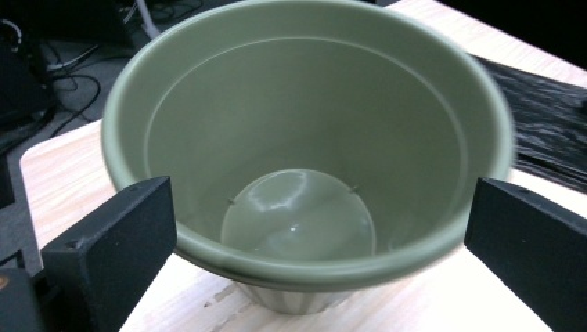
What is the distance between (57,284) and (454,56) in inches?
8.63

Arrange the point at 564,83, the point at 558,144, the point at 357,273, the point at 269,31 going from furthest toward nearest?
the point at 564,83, the point at 558,144, the point at 269,31, the point at 357,273

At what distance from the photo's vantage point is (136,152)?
0.17m

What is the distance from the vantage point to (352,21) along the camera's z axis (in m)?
0.22

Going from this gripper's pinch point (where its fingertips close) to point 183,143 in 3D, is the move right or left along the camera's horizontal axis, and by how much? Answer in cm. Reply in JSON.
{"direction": "left", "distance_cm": 8.7}

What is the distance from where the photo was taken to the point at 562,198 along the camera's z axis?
1.163ft

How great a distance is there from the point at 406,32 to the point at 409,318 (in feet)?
0.81

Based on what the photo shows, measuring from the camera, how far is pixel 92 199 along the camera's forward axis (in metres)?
0.35

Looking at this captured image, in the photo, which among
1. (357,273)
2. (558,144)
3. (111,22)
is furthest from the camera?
(111,22)

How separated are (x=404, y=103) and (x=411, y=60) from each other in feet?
0.10

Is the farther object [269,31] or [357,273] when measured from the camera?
[269,31]

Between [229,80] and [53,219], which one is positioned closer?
[229,80]

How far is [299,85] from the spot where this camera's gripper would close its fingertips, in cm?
14.9

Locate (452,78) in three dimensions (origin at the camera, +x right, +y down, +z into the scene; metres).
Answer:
(0.102, -0.057, 0.192)

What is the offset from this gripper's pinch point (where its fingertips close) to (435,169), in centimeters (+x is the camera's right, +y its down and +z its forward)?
(8.4, -0.5, 8.5)

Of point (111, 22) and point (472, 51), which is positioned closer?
point (472, 51)

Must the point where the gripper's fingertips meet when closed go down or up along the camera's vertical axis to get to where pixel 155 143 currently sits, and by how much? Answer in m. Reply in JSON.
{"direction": "up", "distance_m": 0.022}

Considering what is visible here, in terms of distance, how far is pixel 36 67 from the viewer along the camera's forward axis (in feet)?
4.67

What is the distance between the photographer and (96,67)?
164.8 centimetres

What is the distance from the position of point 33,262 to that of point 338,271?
1.28 m

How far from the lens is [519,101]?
0.45 metres

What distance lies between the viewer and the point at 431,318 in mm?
277

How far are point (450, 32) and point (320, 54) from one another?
0.47 m

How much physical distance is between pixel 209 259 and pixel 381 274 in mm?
63

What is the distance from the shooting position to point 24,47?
1.40 meters

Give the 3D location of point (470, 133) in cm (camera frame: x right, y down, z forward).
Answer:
(10.5, -2.0, 17.8)

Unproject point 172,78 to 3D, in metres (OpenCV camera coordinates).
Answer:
(-0.081, -0.059, 0.200)
